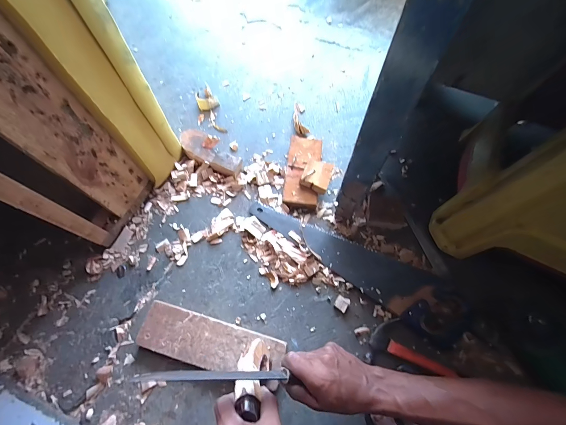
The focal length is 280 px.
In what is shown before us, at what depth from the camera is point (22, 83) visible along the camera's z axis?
34.3cm

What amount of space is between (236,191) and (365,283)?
350 millimetres

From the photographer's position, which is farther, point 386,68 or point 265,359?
point 265,359

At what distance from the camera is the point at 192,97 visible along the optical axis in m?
0.78

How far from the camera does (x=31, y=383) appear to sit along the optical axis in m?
0.51

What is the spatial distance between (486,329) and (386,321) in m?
0.20

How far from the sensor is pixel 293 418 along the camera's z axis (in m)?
0.50

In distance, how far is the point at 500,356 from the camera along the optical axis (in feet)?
1.71

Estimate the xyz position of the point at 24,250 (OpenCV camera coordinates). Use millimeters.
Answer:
(-563, 82, 608)

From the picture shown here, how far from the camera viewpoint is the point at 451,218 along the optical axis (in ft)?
1.86

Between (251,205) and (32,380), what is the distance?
526 mm

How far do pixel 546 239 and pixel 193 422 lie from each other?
0.66m

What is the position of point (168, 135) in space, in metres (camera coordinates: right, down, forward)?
(-0.253, -0.169, 0.614)

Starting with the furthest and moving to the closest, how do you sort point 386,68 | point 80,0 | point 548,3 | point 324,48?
point 324,48 → point 548,3 → point 80,0 → point 386,68

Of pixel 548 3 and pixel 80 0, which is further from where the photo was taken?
pixel 548 3

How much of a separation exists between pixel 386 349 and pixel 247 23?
979mm

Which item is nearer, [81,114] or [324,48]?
[81,114]

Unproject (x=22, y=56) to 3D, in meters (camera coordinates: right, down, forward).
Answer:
(-0.311, -0.186, 0.333)

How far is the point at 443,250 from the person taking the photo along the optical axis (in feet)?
1.93

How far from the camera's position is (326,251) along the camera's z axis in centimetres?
59.0

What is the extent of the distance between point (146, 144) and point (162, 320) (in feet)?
1.13

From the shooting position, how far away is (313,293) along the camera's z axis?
1.881 ft

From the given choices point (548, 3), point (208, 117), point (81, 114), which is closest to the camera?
point (81, 114)
